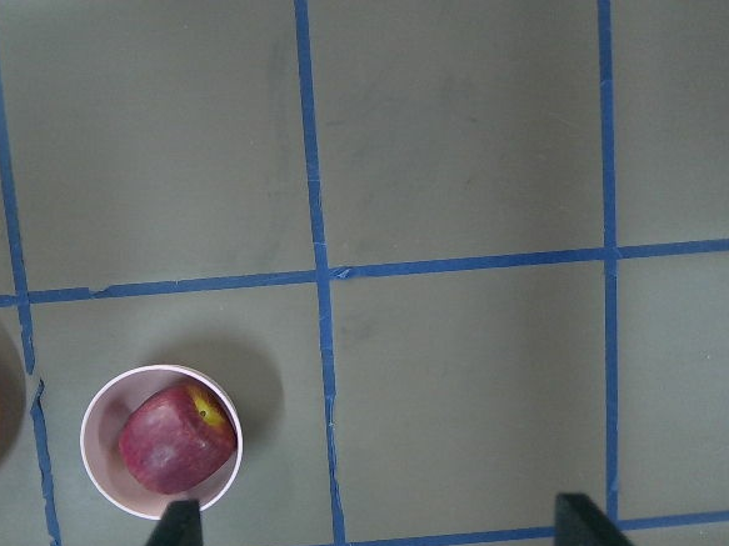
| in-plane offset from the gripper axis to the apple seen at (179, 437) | left by 12.1 centimeters and down by 6.4 centimeters |
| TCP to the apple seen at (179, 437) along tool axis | 24.2 centimeters |
